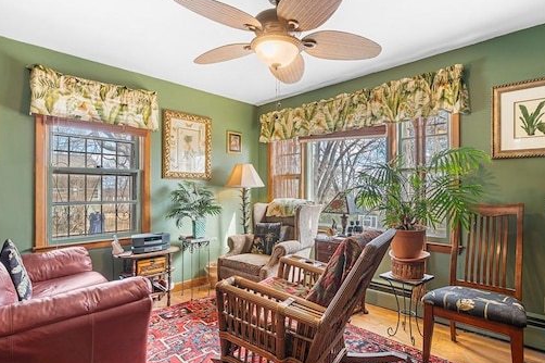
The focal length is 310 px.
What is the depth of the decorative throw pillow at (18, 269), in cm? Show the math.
Edge pixels: (3, 242), (30, 298)
Physical size ≈ 38.2 cm
Size in the image = sqrt((30 - 3)^2 + (298 - 242)^2) = 62 px
Distance = focal length * physical size / size in the image = 310 * 38.2 / 62 = 191.0 cm
